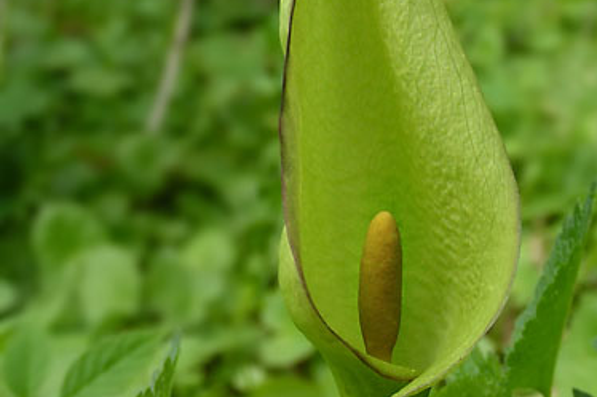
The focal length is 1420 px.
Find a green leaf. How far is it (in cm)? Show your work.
Location: (548, 308)
Opposite edges: (522, 388), (591, 192)
Size in the image = √((591 − 522)² + (388 − 192)²) = 208 px
Physical size ≈ 4.7 cm
Distance from the camera = focal length × physical size ÷ size in the image = 1420 × 4.7 ÷ 208 = 32.1 cm
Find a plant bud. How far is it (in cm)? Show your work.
Location: (380, 286)
Opposite edges: (379, 357), (382, 211)
Size in the image = √((382 − 379)² + (357 − 211)²) = 146 px
Physical size ≈ 3.2 cm
Distance from the camera = focal length × physical size ÷ size in the image = 1420 × 3.2 ÷ 146 = 31.1 cm
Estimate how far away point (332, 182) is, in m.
0.311
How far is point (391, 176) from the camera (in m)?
0.317
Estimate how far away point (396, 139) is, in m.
0.313
